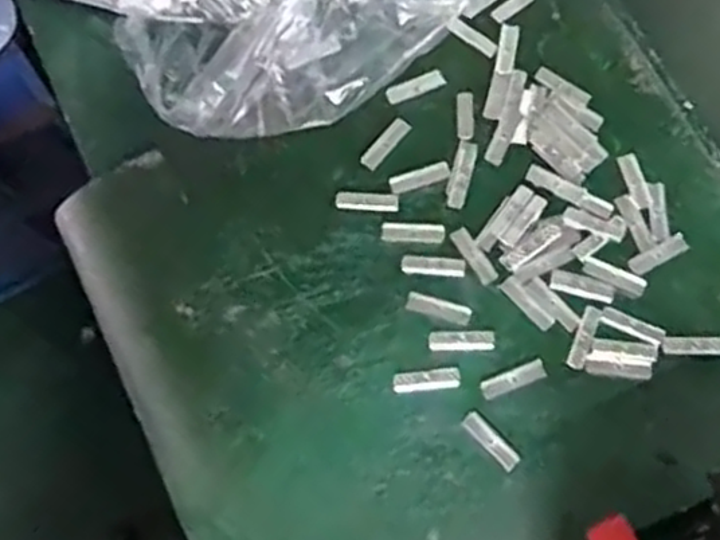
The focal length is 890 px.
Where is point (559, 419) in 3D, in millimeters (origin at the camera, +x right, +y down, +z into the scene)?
(91, 68, 399)

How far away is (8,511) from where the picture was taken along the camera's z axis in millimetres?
1205

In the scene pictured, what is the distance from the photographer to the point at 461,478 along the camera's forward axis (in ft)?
1.299

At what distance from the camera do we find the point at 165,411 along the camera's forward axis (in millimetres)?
423

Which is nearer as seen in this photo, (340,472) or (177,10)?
(340,472)

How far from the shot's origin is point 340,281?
431 millimetres

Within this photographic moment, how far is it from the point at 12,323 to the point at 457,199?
38.87 inches

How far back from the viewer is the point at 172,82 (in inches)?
17.61

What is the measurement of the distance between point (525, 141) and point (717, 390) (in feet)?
0.495

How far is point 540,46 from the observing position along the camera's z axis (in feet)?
1.493

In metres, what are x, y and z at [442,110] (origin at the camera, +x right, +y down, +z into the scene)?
(0.042, -0.081, 0.447)

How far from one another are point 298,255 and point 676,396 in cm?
19.0

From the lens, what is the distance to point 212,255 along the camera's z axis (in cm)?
43.5

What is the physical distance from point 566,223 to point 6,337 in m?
1.030

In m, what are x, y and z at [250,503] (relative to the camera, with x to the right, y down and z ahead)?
(-0.048, 0.104, 0.405)

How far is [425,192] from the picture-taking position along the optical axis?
0.438 meters

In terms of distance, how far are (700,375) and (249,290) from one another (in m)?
0.215

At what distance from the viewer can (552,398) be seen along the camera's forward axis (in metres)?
0.403

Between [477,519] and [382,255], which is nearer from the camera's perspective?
[477,519]

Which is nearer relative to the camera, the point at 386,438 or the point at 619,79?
the point at 386,438

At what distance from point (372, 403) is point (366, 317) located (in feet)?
0.135
